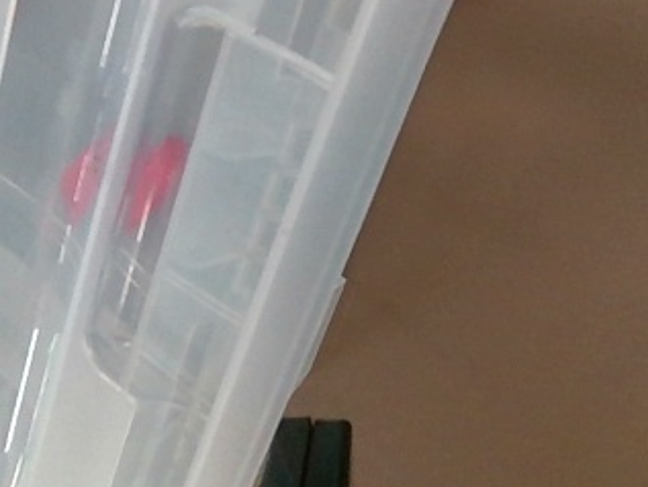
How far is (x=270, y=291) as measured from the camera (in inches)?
6.28

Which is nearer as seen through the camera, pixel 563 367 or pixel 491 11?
pixel 491 11

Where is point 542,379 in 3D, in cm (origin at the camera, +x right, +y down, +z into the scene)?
(8.8, 5.4, 32.0)

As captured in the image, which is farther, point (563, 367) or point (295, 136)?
point (563, 367)

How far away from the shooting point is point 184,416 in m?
0.222

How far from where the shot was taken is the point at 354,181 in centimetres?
14.8

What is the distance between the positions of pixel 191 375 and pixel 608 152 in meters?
0.167

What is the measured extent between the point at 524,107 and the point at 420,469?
16.8 cm

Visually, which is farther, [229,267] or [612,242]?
[612,242]

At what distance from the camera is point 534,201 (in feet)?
0.988

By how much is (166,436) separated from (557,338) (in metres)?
0.161

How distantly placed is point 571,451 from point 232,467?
0.192 m

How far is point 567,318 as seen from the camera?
30.8cm

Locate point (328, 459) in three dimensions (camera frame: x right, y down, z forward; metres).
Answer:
(0.001, 0.038, 0.146)

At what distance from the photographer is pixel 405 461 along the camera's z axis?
36.2 cm

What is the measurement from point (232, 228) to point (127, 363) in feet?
0.178

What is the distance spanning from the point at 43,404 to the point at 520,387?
7.19 inches

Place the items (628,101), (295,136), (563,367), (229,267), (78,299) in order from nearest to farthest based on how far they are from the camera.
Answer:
(295,136) < (229,267) < (78,299) < (628,101) < (563,367)

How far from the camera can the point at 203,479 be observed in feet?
0.589

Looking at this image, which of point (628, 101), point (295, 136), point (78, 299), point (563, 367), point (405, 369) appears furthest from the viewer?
point (405, 369)

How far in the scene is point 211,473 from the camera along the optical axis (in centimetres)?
17.8

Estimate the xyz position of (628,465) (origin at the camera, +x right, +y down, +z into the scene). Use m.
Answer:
(0.119, 0.087, 0.311)

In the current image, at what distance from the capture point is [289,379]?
0.168m
